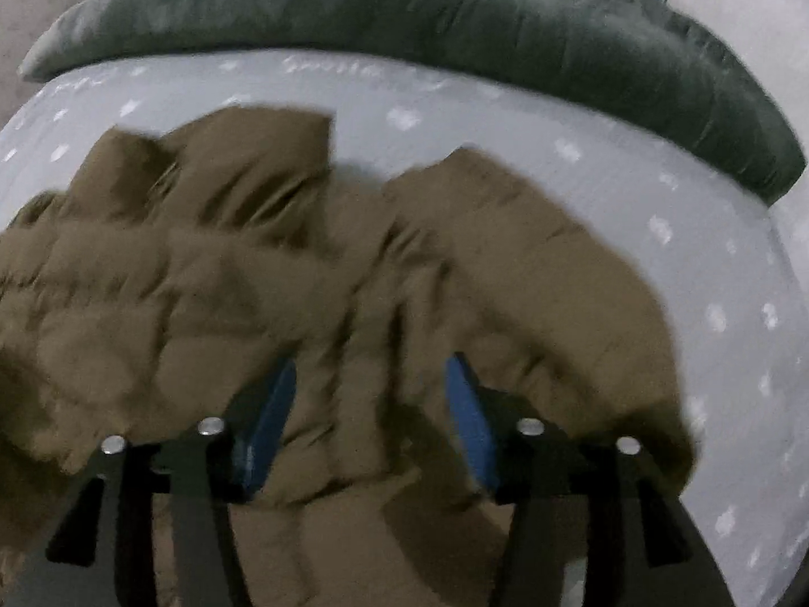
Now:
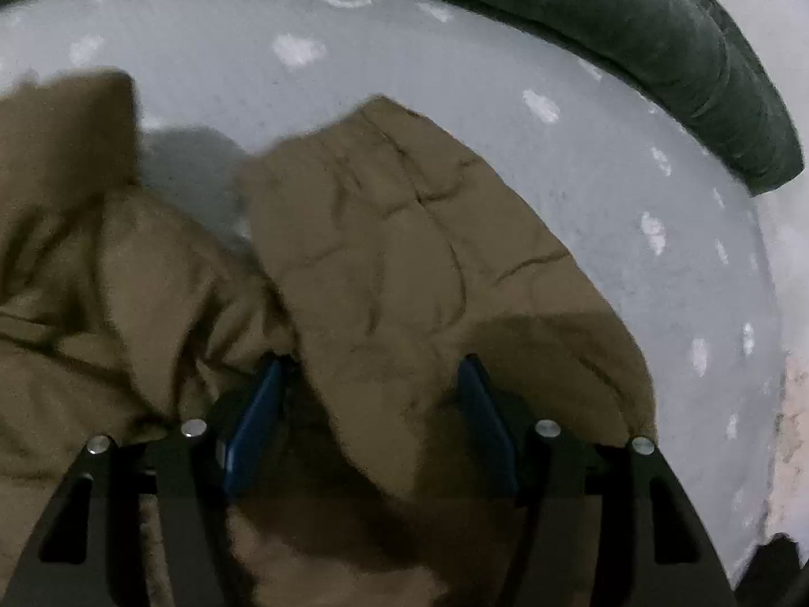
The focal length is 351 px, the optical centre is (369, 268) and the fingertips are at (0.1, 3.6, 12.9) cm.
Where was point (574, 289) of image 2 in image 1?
[589, 260]
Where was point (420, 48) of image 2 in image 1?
[482, 115]
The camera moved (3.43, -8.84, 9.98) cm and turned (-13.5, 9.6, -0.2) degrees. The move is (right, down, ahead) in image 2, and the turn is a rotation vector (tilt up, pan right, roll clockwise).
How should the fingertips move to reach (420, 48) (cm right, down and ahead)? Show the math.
Same point in image 1: (482, 115)
Lens distortion: too large to triangulate
Estimated depth ≈ 25.1 cm
Right of the camera ≈ 4.3 cm
Down from the camera ≈ -18.6 cm
From the fingertips = (right, down, depth) − fingertips = (4.3, -18.6, 25.1) − (0.1, 3.6, 12.9) = (4.2, -22.2, 12.2) cm
Between the fingers? no
